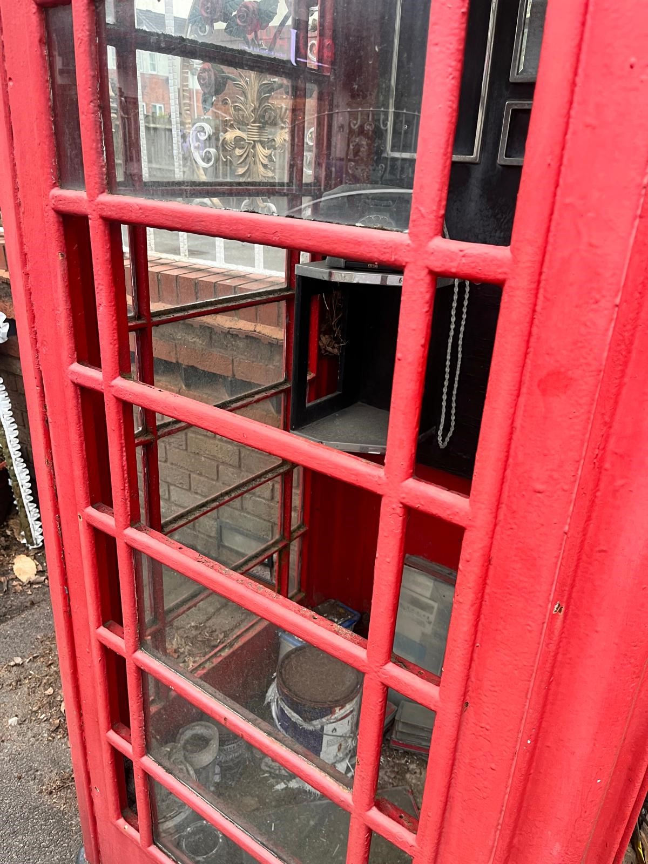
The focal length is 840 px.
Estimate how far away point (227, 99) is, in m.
1.854
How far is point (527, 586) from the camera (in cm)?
129.0
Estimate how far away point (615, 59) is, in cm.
109.1
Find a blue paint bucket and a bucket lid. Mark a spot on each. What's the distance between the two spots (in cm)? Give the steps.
Blue paint bucket: at (319, 702), depth: about 208.7 cm
Bucket lid: at (317, 678), depth: about 221.5 cm
Gap across the image: about 2.3 cm
Depth gap = 221.5 - 208.7 = 12.8 cm
Total distance = sqrt(gap across the image^2 + depth gap^2) = sqrt(2.3^2 + 12.8^2) = 13.0 cm
